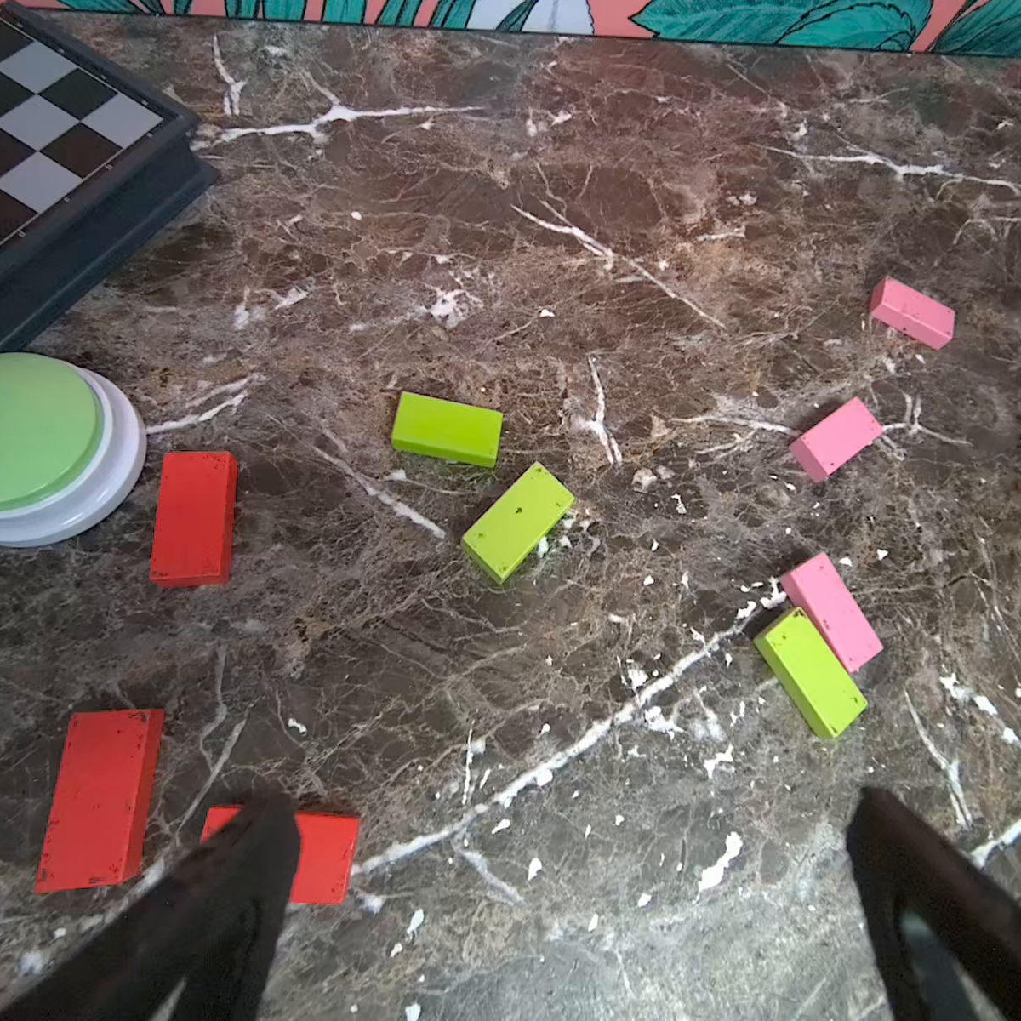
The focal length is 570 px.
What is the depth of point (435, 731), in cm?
27.8
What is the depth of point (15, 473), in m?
0.249
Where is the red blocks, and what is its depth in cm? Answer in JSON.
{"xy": [196, 517], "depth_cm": 27.5}
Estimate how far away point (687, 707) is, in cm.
30.8
